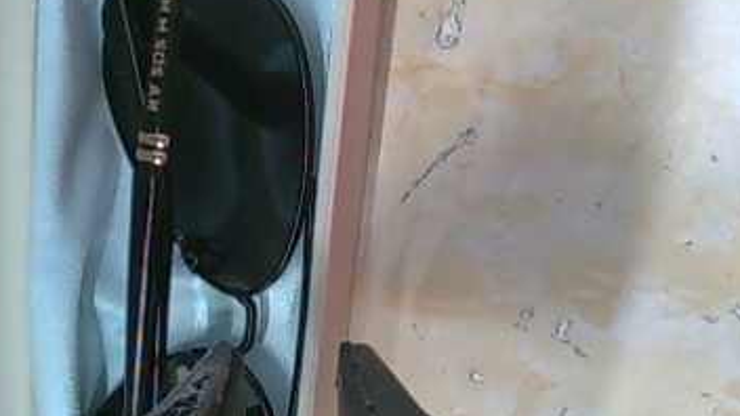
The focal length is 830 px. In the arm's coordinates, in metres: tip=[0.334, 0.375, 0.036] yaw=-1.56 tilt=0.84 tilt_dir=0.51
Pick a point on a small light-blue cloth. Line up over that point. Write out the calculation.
Small light-blue cloth: at (85, 181)
Going straight down, the gripper lands at: (319, 344)
Offset right in the picture ≈ -0.044 m
Offset up in the picture ≈ 0.030 m
Picture right, in the arm's axes = (cos(yaw), sin(yaw)) = (cos(-1.56), sin(-1.56)) = (0.011, -1.000)
Picture up, in the arm's axes = (-sin(yaw), cos(yaw)) = (1.000, 0.011)
Move = offset right * picture right + offset up * picture up = -0.044 * (0.011, -1.000) + 0.030 * (1.000, 0.011) = (0.030, 0.044) m
Target = tip + move = (0.334, 0.375) + (0.030, 0.044) = (0.364, 0.419) m
Distance to move = sqrt(0.030^2 + 0.044^2) = 0.053 m
Lined up before moving (within 0.02 m)? 0.053 >= 0.02, so no
